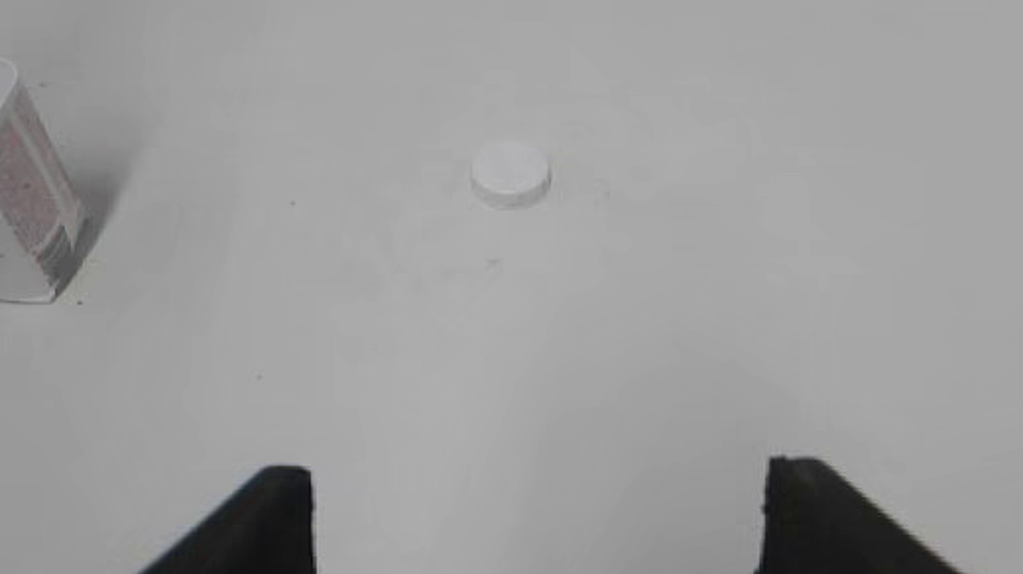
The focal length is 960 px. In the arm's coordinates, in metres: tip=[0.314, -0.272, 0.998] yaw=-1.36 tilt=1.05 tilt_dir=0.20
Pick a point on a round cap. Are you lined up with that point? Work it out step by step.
Round cap: at (510, 170)
Going straight down, the gripper lands: below the image
Offset right in the image ≈ -0.003 m
Offset up in the image ≈ 0.305 m
Image right, in the arm's axes = (cos(yaw), sin(yaw)) = (cos(-1.36), sin(-1.36)) = (0.209, -0.978)
Image up, in the arm's axes = (-sin(yaw), cos(yaw)) = (0.978, 0.209)
Move = offset right × image right + offset up × image up = -0.003 × (0.209, -0.978) + 0.305 × (0.978, 0.209) = (0.298, 0.067) m
Goal = tip + move = (0.314, -0.272) + (0.298, 0.067) = (0.612, -0.205) m
Length of the move = √(0.298² + 0.067²) = 0.305 m
Lined up (within 0.02 m)? 0.305 ≥ 0.02, so no
